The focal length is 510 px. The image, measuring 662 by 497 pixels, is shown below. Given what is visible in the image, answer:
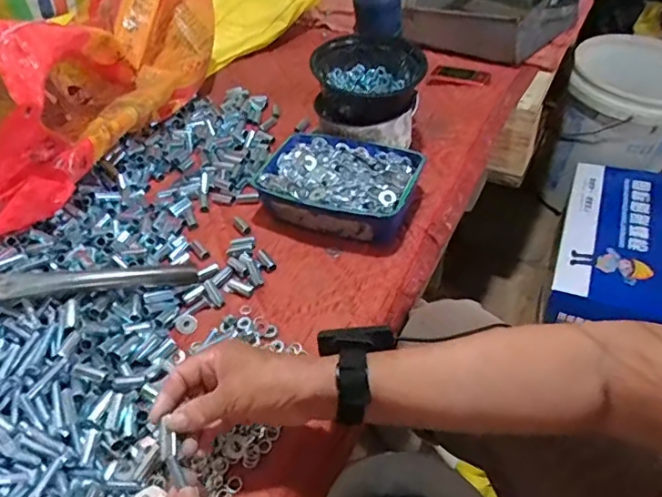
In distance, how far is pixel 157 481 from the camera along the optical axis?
1.507 feet

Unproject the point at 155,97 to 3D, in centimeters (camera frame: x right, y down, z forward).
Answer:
(-27.0, -23.1, 77.4)

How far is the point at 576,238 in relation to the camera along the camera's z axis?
0.954 m

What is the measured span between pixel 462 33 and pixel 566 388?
753 millimetres

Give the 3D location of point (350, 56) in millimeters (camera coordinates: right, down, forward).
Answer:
(29, -292, 775)

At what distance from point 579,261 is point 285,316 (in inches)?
23.30

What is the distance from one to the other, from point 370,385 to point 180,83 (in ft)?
2.127

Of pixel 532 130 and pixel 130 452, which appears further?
pixel 532 130

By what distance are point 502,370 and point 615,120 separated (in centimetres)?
95.7

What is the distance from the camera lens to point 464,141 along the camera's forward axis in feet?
2.640

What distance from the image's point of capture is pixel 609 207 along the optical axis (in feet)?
3.376

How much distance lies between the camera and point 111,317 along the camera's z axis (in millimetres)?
568

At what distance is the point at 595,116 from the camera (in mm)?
1175

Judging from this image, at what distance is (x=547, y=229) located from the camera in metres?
1.281

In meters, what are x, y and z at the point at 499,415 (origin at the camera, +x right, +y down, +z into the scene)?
(0.133, 0.132, 0.415)

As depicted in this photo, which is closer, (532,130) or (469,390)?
(469,390)

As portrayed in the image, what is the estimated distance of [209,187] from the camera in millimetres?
750

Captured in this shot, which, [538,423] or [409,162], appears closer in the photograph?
[538,423]

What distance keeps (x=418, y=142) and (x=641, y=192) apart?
20.90 inches

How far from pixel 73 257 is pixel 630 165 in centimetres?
121.3

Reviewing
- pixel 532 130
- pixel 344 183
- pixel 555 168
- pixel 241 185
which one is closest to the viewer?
pixel 344 183

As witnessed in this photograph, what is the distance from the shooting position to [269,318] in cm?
59.0

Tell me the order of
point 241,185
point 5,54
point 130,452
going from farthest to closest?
1. point 241,185
2. point 5,54
3. point 130,452
